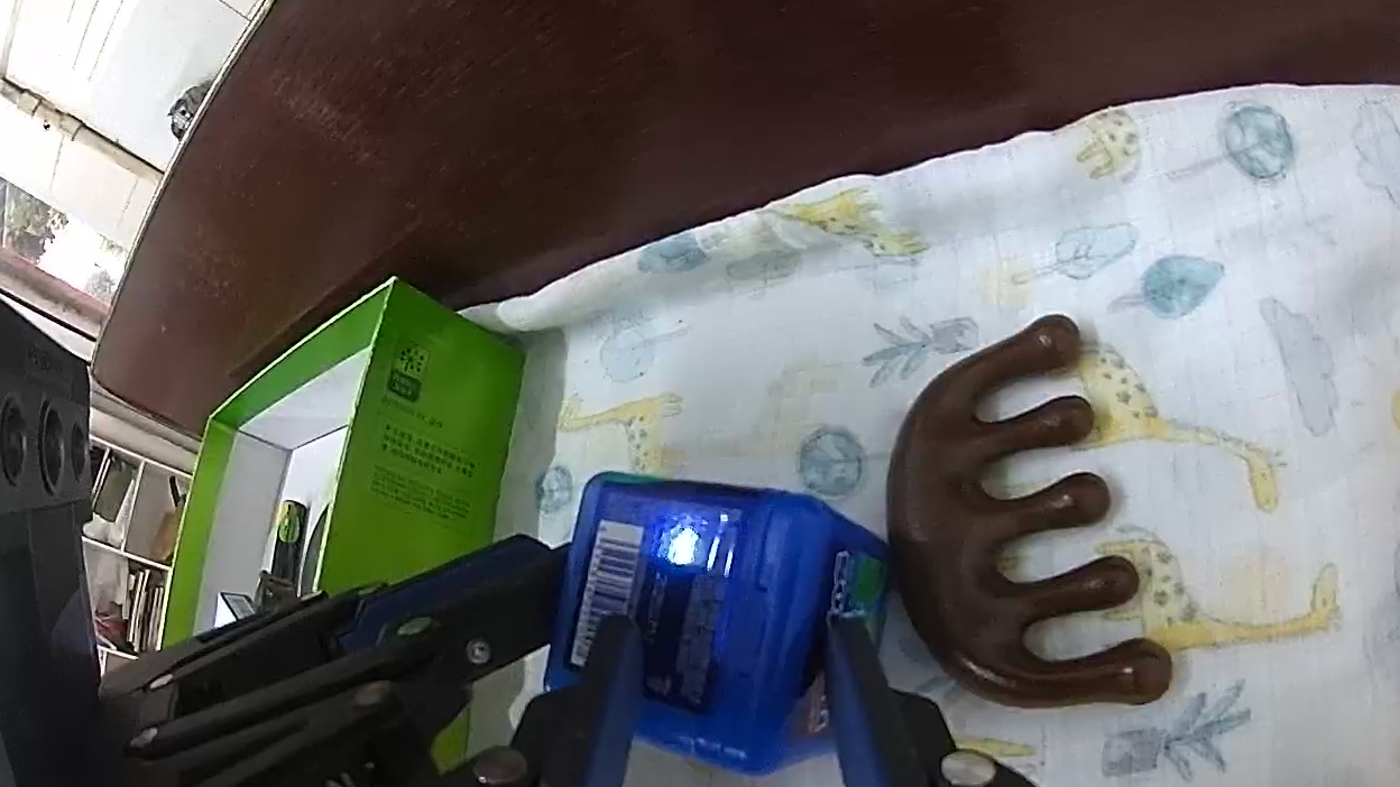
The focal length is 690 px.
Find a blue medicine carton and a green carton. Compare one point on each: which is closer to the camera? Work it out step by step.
Blue medicine carton: at (728, 580), depth ≈ 12.1 cm
Green carton: at (379, 423), depth ≈ 21.0 cm
Depths: 12.1 < 21.0
Answer: blue medicine carton
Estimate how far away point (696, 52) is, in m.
0.144
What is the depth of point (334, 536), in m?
0.189
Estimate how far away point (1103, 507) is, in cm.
13.6
